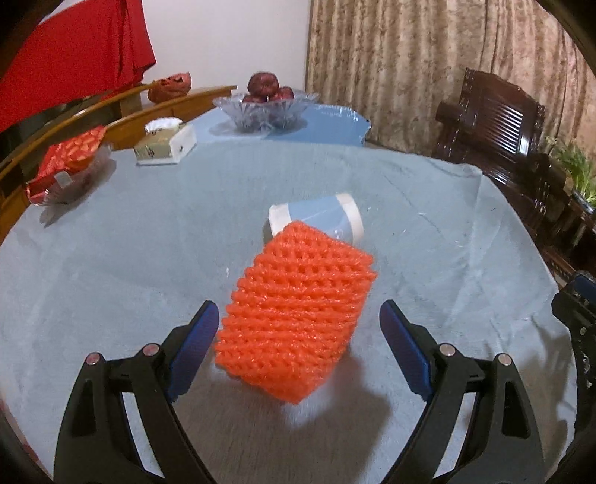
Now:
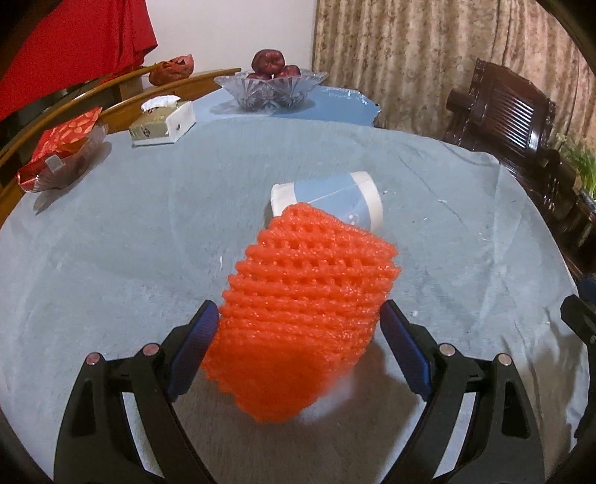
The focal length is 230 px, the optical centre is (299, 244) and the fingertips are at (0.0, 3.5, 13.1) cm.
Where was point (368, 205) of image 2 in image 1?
[351, 222]
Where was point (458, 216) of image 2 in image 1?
[436, 227]
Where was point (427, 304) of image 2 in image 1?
[402, 304]
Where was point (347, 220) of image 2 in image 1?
[333, 235]
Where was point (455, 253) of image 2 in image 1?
[431, 259]
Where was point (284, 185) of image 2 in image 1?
[280, 206]
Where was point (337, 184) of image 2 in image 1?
[325, 204]
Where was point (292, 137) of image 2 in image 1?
[287, 159]
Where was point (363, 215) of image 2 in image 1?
[346, 230]
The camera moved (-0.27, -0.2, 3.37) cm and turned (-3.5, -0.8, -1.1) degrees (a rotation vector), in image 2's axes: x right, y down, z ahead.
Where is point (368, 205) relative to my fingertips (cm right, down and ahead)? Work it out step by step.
Match in image 1: (351, 222)
Lens distortion: too large to triangulate
Estimated depth ≈ 14.9 cm
Right of the camera ≈ 4.7 cm
Down from the camera ≈ -2.6 cm
Offset = (right, down, depth) − fingertips = (4.7, -2.6, 14.9) − (0.0, 3.5, 13.1) = (4.7, -6.1, 1.8) cm
Is that point where the fingertips would close? no
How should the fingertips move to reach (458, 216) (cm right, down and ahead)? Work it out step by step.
Match in image 1: (436, 227)
Lens distortion: too large to triangulate
Estimated depth ≈ 20.5 cm
Right of the camera ≈ 17.3 cm
Down from the camera ≈ -3.0 cm
Offset = (right, down, depth) − fingertips = (17.3, -3.0, 20.5) − (0.0, 3.5, 13.1) = (17.3, -6.5, 7.4) cm
Is that point where the fingertips would close? no
